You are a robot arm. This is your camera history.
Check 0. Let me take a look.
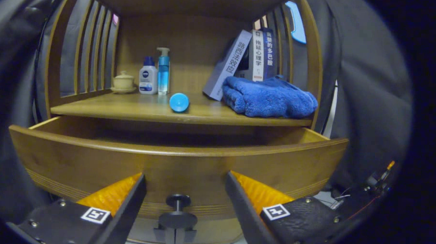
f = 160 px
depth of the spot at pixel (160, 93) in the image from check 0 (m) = 0.478
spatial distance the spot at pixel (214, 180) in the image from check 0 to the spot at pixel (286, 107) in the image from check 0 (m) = 0.197
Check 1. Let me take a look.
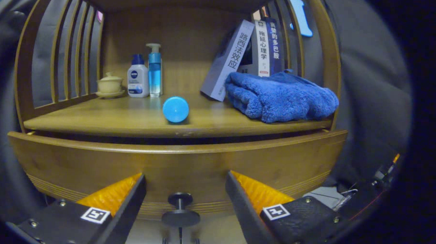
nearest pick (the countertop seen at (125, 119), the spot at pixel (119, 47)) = countertop seen at (125, 119)
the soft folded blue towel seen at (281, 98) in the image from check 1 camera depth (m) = 0.197
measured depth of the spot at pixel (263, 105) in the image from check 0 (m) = 0.257
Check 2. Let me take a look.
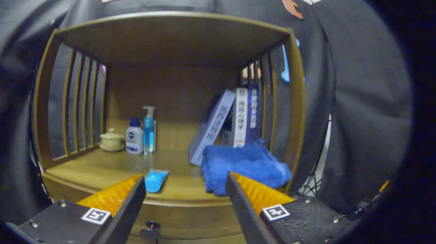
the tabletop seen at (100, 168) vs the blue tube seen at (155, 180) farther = tabletop
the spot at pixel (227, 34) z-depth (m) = 0.300
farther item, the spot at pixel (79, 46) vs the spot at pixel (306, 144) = spot at pixel (306, 144)
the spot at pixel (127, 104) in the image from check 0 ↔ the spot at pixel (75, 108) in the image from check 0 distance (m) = 0.111
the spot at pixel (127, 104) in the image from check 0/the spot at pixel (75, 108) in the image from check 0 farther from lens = spot at pixel (127, 104) in the image from check 0
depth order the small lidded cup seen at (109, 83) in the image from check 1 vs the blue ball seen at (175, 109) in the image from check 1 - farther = small lidded cup
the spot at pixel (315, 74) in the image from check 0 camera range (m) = 0.271
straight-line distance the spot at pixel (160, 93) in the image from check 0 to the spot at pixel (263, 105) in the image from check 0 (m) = 0.351
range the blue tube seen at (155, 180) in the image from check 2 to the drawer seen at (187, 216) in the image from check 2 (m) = 0.098
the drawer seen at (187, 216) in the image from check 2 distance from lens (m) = 0.229
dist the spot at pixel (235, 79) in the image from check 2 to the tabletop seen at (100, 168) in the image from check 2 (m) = 0.585
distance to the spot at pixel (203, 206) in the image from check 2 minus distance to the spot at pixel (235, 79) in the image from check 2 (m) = -0.377
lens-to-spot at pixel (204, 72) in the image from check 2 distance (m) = 0.583
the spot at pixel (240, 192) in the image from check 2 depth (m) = 0.110
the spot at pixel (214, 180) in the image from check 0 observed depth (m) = 0.151
